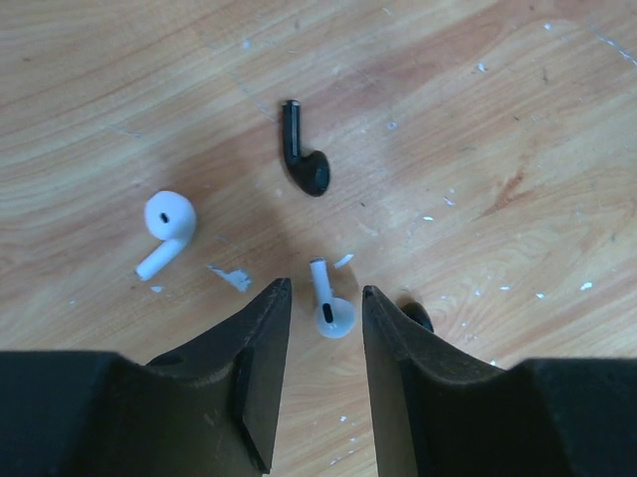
[INFO] distance between the surface at (194, 150) and the surface at (405, 461): 0.108 m
[INFO] sensor-to-surface at (506, 174) distance: 0.158 m
[INFO] the surface at (422, 162) depth value: 0.148 m
[INFO] the surface at (449, 260) farther than the surface at (213, 133) by: 0.037 m
[INFO] the surface at (191, 243)-the surface at (405, 461) closer to camera: the surface at (405, 461)
